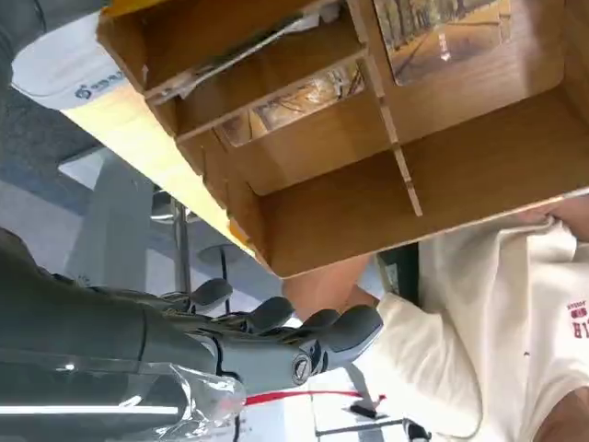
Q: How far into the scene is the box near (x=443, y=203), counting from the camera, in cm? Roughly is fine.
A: 23
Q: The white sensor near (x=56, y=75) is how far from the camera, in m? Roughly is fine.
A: 0.22
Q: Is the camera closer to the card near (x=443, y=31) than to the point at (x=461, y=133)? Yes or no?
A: yes
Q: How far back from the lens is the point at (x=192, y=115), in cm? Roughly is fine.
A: 20
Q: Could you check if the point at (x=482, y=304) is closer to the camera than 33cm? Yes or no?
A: no
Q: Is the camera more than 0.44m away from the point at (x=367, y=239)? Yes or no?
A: no
